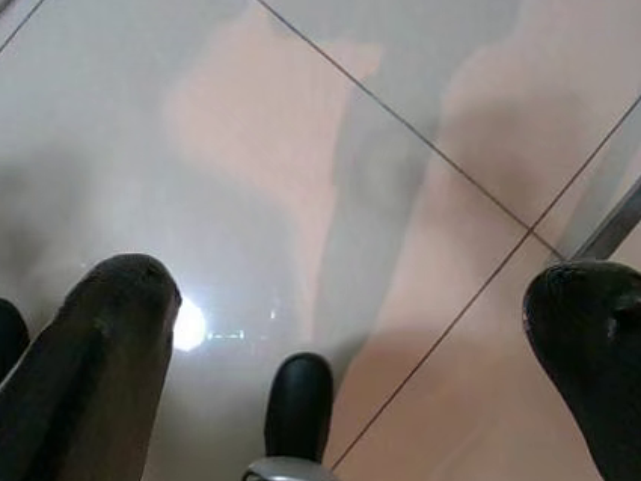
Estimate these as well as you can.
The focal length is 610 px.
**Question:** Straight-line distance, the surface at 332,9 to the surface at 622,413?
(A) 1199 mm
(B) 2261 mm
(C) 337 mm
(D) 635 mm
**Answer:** (D) 635 mm

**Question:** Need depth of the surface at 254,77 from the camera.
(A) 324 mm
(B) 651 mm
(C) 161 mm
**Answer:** (B) 651 mm

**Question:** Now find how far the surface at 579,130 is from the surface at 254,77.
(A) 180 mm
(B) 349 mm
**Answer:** (B) 349 mm

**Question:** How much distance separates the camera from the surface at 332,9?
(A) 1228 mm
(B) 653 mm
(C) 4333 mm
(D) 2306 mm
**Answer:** (B) 653 mm

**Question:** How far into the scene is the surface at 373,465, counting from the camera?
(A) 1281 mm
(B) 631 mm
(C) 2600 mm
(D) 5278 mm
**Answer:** (B) 631 mm

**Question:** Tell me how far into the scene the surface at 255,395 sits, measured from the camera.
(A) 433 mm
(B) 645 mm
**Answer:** (B) 645 mm

